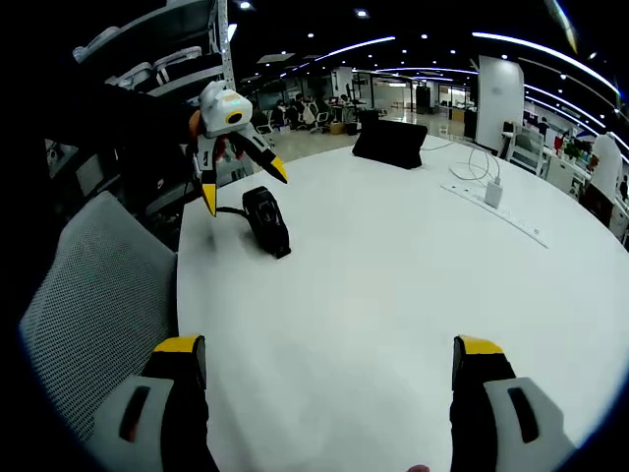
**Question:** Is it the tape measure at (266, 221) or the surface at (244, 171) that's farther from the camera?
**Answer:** The more distant is the surface at (244, 171).

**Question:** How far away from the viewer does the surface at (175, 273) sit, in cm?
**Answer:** Somewhere near 32.5 cm.

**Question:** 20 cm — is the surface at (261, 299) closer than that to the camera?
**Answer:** No.

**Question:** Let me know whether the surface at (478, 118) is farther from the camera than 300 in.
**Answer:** No.

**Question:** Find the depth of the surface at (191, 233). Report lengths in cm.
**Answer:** The camera is 40.3 cm from the surface at (191, 233).

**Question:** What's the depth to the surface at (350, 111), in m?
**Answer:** The camera is 4.387 m from the surface at (350, 111).

